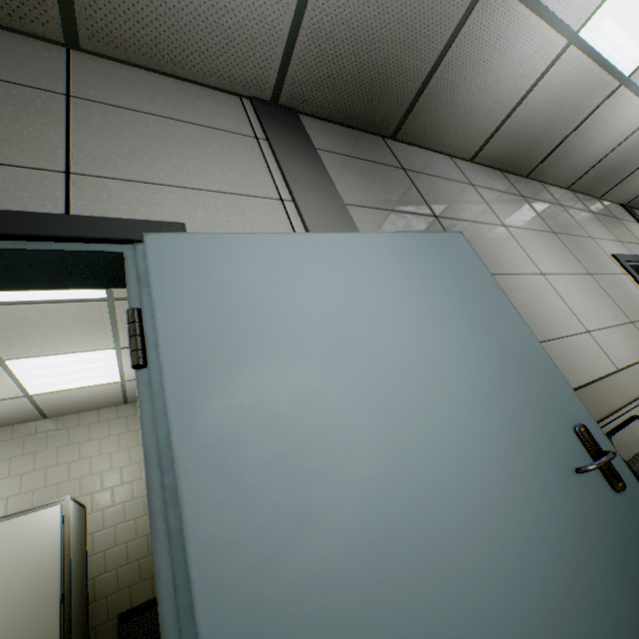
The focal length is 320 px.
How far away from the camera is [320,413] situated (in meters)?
0.87

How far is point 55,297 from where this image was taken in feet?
8.98

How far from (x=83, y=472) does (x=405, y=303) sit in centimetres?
547

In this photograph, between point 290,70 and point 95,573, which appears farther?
point 95,573

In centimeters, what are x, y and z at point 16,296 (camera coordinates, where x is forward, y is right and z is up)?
(259, -246, 19)

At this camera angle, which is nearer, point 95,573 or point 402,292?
point 402,292

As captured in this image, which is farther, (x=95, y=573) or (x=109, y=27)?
(x=95, y=573)

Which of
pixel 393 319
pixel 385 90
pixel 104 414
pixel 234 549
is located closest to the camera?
pixel 234 549

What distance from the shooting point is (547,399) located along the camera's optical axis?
1193 mm

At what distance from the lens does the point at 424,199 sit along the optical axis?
7.20 ft

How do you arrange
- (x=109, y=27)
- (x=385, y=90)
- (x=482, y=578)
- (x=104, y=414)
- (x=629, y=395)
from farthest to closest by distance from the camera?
(x=104, y=414), (x=385, y=90), (x=629, y=395), (x=109, y=27), (x=482, y=578)

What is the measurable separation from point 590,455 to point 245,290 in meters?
1.31

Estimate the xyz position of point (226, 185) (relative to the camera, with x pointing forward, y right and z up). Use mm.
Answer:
(1424, -416, 598)

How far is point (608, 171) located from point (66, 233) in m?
5.59

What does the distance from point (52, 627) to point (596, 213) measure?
744cm

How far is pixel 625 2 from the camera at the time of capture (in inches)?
86.1

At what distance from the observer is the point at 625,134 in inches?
137

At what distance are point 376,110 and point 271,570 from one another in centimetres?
260

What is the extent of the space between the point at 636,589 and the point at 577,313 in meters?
1.78

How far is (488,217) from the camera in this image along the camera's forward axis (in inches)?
98.4

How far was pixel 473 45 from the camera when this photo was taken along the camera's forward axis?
82.3 inches

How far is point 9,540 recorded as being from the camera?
3.15 m

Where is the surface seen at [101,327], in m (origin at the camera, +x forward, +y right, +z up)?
(3.31, -2.26, -0.09)
